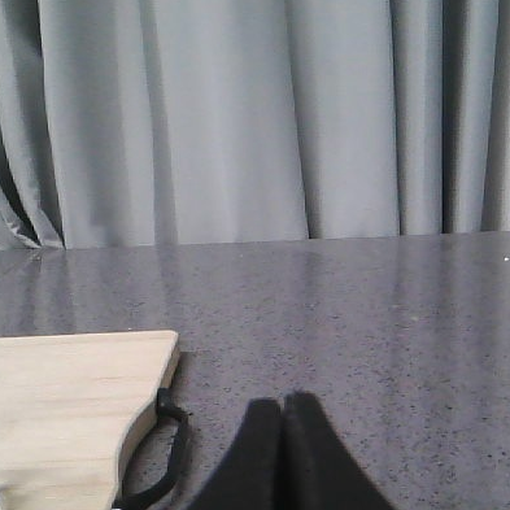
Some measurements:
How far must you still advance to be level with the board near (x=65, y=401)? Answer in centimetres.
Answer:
21 centimetres
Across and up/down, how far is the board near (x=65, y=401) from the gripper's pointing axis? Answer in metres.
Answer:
0.12 metres to the left, 0.12 metres down
